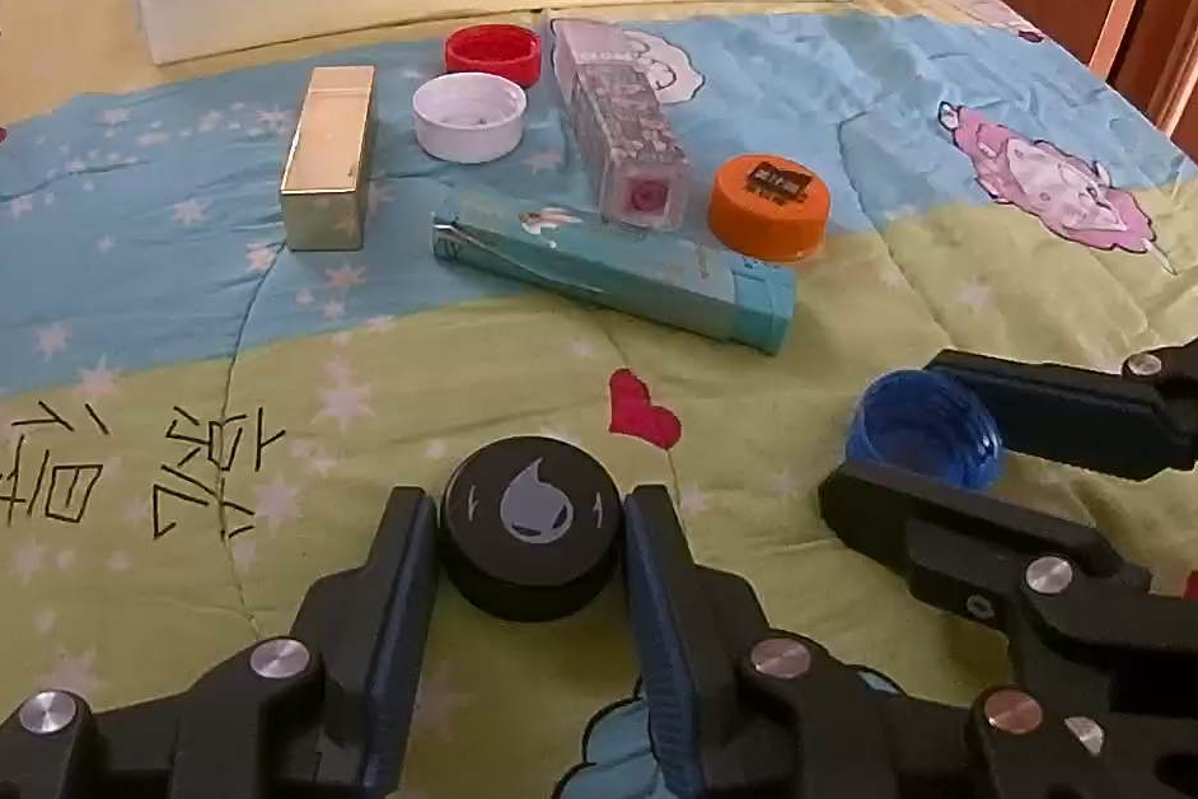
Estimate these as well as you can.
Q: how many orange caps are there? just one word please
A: one
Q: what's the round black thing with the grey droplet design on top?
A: it's a black cap with a droplet-shaped logo.
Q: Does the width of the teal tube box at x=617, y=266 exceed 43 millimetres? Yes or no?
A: No
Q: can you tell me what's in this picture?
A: two black grippers are holding round caps over a colourful quilt, with more caps, a gold box, a clear patterned box and a teal tube-like item lying further back.
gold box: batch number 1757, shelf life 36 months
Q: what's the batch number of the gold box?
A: the gold box's batch number is 1757.
